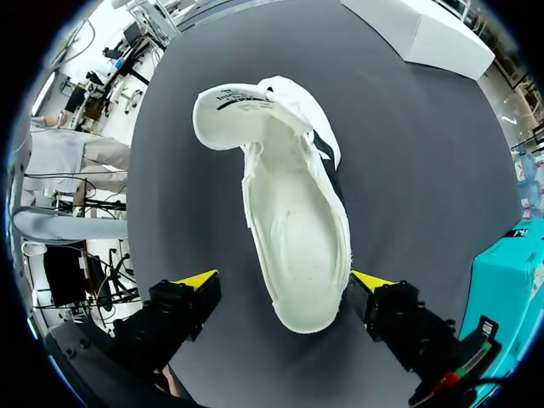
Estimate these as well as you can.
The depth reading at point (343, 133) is 22.1 centimetres.
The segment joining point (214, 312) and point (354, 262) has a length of 22.6 centimetres.
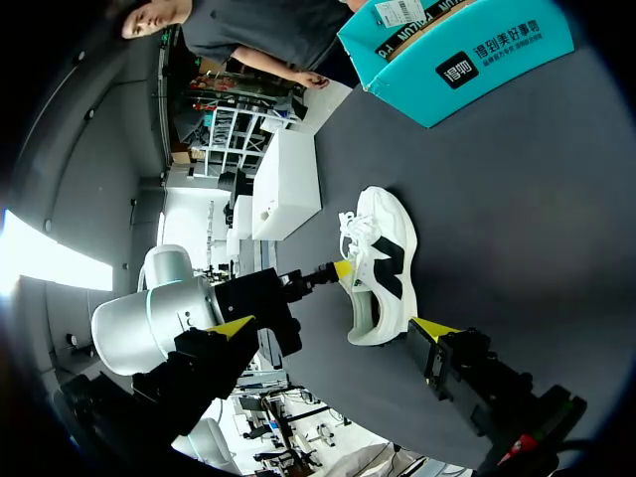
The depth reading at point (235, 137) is 364.2 centimetres.
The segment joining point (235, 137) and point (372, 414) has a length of 474.3 centimetres.
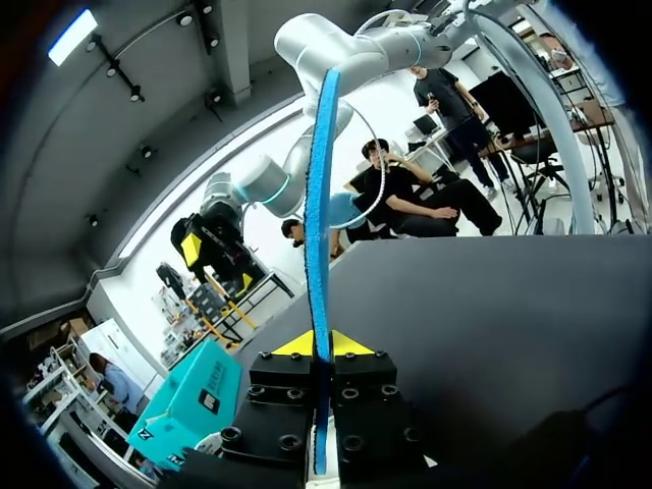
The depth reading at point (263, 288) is 306.6 centimetres.
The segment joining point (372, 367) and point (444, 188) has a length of 152.3 centimetres.
